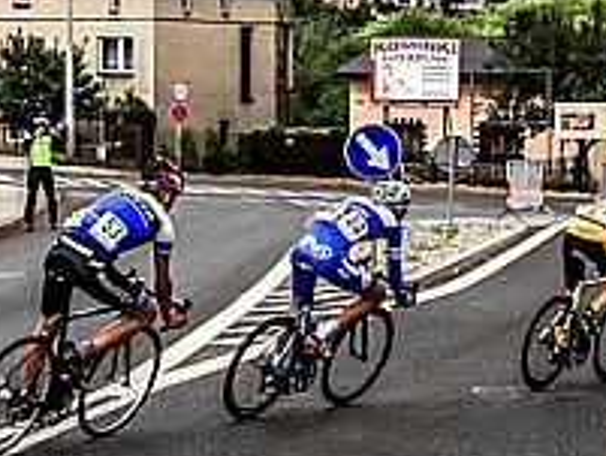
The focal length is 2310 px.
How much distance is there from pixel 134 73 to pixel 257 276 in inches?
1970

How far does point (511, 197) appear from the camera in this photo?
129ft

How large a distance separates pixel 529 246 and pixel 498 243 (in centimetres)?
73

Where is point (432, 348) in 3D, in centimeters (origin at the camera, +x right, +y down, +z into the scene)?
(109, 102, 1956)

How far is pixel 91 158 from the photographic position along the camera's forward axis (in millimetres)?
70286

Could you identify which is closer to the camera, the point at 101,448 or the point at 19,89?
the point at 101,448

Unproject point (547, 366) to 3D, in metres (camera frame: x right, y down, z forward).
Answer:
(1.76, 1.00, 16.72)

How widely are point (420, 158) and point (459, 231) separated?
103 ft

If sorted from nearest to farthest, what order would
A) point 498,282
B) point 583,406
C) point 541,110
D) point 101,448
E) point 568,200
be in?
point 101,448 < point 583,406 < point 498,282 < point 568,200 < point 541,110

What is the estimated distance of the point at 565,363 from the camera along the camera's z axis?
16.7 meters

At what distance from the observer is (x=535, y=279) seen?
27.1 metres

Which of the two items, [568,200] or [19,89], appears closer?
[568,200]

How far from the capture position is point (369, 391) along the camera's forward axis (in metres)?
16.2

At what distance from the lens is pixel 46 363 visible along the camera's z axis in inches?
514

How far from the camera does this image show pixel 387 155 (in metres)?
25.5

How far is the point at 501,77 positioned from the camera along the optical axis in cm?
6475

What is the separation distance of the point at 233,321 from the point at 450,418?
6.68 meters

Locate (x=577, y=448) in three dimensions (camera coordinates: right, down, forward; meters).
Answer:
(1.63, 1.31, 13.83)

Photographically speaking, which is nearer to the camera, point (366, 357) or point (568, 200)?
point (366, 357)

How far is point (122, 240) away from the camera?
43.6 feet

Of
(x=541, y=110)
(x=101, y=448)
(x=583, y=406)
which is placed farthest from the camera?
(x=541, y=110)

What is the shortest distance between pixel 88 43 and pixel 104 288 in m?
63.8

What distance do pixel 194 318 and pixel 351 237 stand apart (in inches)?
294
